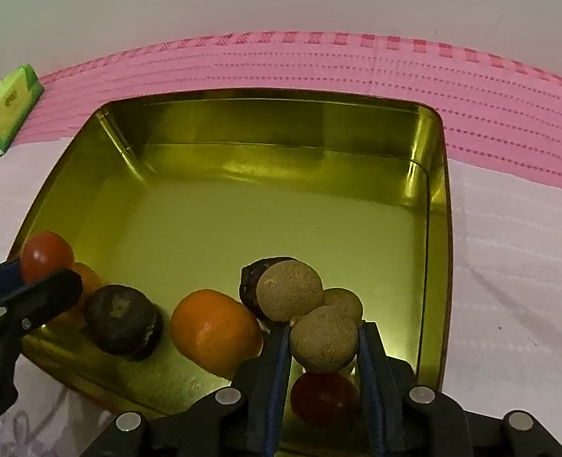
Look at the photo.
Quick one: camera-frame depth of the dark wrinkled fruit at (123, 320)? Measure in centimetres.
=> 14.9
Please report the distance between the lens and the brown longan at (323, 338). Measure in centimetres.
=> 10.3
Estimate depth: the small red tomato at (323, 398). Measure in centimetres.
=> 11.7
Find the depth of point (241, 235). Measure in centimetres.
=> 19.1
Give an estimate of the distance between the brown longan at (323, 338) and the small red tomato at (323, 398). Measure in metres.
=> 0.034
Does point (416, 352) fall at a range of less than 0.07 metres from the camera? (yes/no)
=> no
